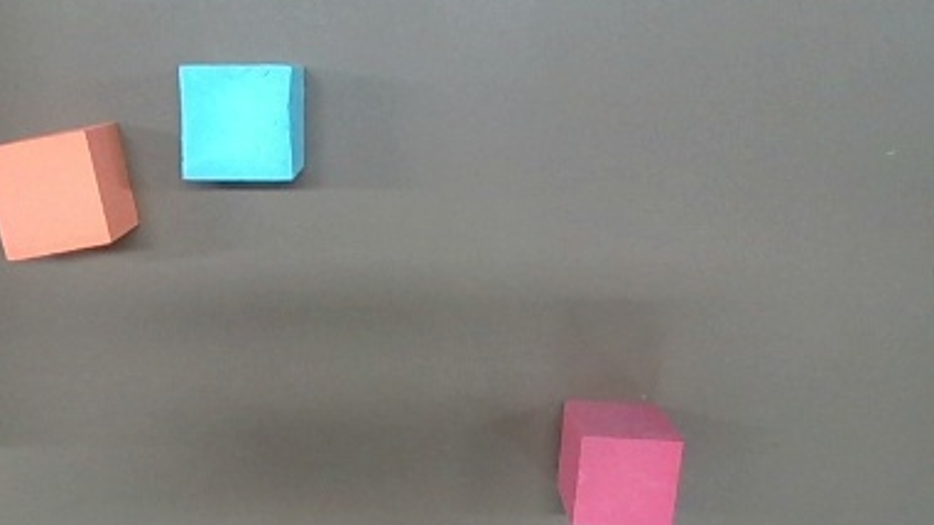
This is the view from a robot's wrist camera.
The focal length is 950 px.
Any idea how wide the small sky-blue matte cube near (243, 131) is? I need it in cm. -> Roughly 6.3 cm
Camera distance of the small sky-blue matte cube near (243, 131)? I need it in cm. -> Roughly 49.8 cm
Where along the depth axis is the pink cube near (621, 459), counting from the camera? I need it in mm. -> Roughly 542 mm
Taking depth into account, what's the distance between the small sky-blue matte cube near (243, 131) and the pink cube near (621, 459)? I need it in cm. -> Roughly 27.9 cm
